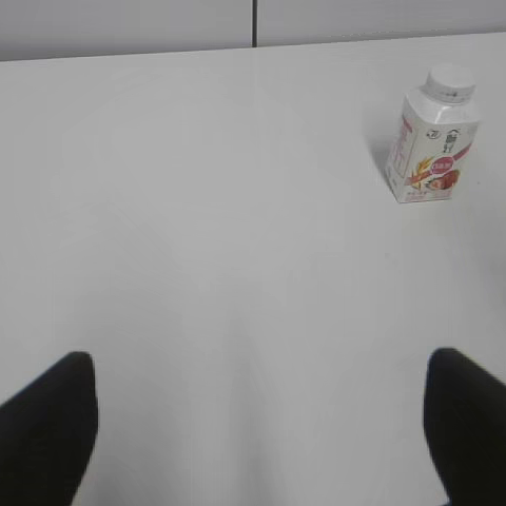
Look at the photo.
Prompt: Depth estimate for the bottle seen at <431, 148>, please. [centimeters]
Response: About 42.9 cm.

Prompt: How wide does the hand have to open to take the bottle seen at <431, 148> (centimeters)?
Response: About 5.8 cm.

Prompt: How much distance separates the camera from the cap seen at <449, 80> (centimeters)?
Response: About 40.5 cm.

